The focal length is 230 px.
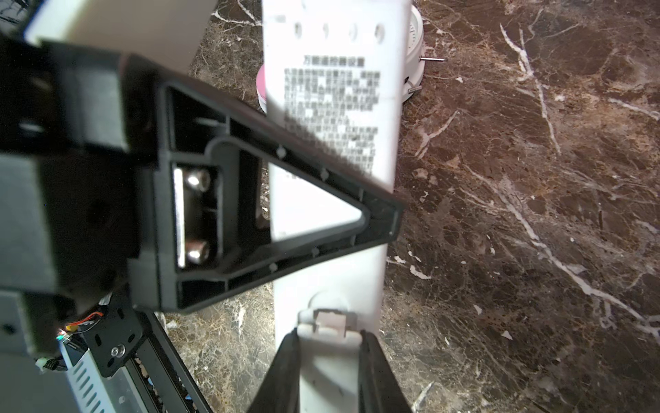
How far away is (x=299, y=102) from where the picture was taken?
78 mm

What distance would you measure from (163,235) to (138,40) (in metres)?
0.059

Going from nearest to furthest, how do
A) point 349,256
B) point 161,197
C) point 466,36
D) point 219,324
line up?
point 161,197, point 349,256, point 219,324, point 466,36

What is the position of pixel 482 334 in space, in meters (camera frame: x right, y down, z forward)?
(0.142, 0.103, 0.210)

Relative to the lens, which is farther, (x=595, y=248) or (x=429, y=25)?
(x=429, y=25)

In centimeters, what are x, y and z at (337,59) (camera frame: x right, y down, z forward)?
(0.3, -4.7, 7.5)

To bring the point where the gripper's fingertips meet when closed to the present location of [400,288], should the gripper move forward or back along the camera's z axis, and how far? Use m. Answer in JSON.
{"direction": "forward", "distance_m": 0.141}

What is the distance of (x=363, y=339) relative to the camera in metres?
0.084

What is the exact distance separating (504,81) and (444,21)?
0.367 feet

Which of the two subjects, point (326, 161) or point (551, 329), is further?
point (551, 329)

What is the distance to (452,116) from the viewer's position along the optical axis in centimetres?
26.8

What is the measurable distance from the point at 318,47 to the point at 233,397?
0.998ft

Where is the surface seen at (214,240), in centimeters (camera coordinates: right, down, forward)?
(-3.7, 0.8, 7.5)

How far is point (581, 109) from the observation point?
23.9cm

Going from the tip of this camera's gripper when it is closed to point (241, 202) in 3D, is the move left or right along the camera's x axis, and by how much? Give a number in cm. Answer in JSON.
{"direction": "left", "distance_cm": 3.1}

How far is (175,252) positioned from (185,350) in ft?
0.904

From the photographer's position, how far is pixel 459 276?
8.90 inches

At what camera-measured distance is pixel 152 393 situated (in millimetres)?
269

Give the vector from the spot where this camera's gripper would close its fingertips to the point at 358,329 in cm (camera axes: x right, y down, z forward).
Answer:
(1.4, -0.5, 0.3)

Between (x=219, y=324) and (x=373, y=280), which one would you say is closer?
(x=373, y=280)

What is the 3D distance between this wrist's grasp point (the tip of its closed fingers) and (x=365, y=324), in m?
0.019

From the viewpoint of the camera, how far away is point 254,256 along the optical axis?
8.2cm

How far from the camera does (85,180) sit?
0.050 m

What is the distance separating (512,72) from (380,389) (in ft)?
1.133

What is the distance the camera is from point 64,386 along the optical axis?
0.292 m

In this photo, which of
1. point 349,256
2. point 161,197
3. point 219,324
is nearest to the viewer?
point 161,197

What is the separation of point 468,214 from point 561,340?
0.399ft
